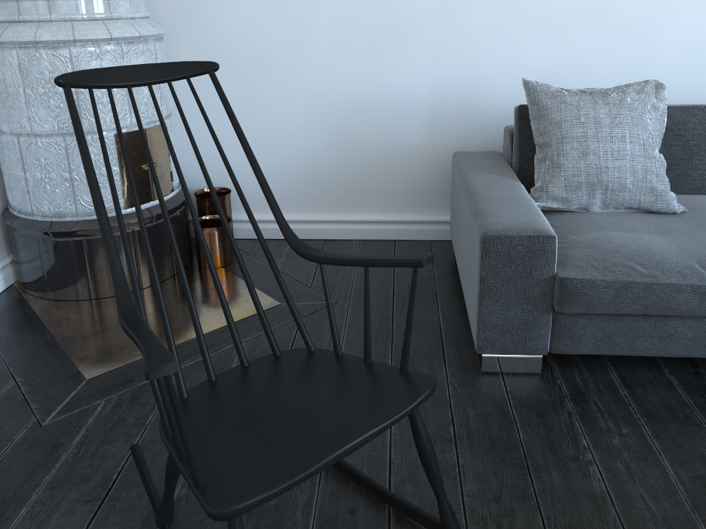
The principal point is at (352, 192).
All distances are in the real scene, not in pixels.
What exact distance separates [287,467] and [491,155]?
1850mm

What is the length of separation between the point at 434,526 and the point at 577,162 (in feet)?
4.33

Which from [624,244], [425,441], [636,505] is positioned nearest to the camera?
[425,441]

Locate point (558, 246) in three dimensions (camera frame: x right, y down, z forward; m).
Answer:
(0.66, 0.18, 1.94)

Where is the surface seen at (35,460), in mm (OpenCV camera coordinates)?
(-836, 707, 1598)

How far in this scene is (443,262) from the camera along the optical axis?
2740 millimetres

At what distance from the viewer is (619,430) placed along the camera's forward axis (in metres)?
1.66

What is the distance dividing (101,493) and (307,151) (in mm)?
1763

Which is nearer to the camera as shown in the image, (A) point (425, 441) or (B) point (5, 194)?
(A) point (425, 441)

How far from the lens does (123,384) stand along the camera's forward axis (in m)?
1.92

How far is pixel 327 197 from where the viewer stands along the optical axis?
2991mm

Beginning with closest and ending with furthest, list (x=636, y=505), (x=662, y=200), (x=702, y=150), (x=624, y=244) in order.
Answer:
(x=636, y=505) < (x=624, y=244) < (x=662, y=200) < (x=702, y=150)

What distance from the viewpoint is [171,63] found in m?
1.49

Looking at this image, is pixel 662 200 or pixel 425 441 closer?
pixel 425 441

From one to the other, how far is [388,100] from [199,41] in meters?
0.92

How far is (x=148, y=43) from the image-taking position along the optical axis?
2420 mm

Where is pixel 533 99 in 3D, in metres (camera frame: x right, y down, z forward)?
(0.68, -0.35, 2.28)

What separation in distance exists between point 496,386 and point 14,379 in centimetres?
154

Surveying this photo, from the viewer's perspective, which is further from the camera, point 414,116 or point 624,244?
point 414,116

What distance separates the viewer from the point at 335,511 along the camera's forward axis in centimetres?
142

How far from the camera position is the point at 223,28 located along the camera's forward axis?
109 inches

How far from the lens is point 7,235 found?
2623 mm

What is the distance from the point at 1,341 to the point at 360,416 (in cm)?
164
